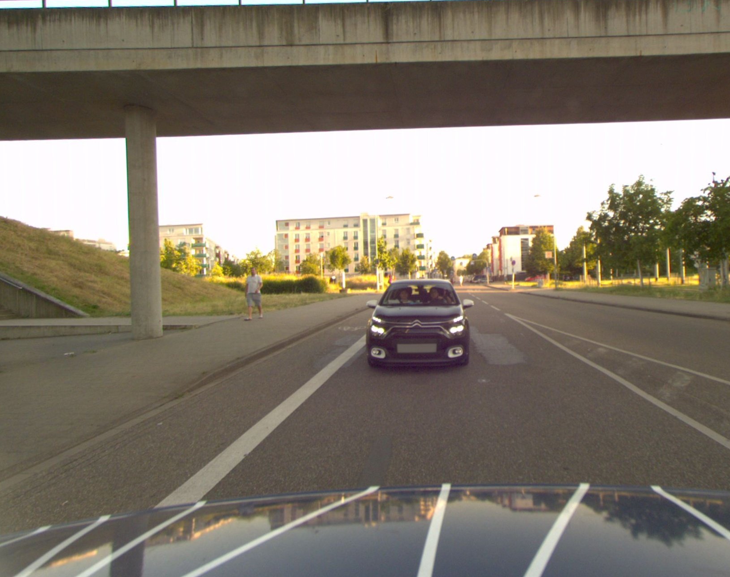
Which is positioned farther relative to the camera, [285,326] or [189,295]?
[189,295]

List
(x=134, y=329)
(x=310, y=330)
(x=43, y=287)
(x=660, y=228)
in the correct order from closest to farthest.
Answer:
(x=310, y=330) → (x=134, y=329) → (x=43, y=287) → (x=660, y=228)

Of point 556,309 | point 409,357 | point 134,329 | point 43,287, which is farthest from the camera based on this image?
point 43,287

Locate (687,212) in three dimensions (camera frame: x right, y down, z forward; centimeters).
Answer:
(1554, -363, 1683)

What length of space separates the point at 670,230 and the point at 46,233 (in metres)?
33.2

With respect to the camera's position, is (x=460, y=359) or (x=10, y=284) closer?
(x=460, y=359)

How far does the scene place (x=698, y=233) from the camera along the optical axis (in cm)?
1677

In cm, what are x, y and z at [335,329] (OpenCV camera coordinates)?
(-71, 125, 1306)

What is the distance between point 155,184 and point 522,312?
1291cm

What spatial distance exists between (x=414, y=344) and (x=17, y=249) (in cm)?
2228

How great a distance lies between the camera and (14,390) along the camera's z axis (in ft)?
23.5

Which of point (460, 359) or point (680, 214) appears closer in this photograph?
point (460, 359)

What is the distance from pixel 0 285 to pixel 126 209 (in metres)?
9.77

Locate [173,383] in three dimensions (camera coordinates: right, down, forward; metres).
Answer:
(-2.73, 1.43, 6.92)

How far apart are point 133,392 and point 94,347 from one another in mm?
5401

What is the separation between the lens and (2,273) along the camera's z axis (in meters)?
18.2

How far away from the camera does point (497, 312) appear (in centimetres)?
1601

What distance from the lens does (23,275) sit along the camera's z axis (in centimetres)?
1883

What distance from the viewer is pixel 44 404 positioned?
630 centimetres

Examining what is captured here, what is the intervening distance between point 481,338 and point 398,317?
14.9 feet

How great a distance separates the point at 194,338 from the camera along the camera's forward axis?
1172 cm

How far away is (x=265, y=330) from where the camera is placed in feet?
40.9

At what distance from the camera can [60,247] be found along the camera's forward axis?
25271 mm
